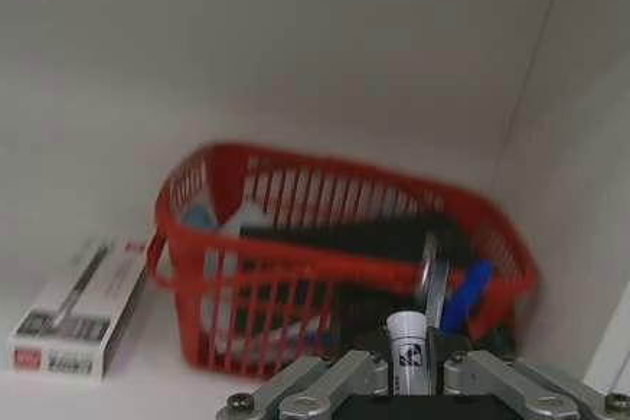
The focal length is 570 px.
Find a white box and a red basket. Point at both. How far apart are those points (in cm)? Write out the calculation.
White box: pixel (68, 334), depth ≈ 35.1 cm
Red basket: pixel (258, 316), depth ≈ 34.8 cm
Gap across the image ≈ 12.2 cm
Depth gap = 35.1 − 34.8 = 0.3 cm
Distance = √(gap across the image² + depth gap²) = √(12.2² + 0.3²) = 12.2 cm
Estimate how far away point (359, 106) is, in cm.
47.5
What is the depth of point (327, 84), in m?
0.466
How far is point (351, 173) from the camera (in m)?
0.487
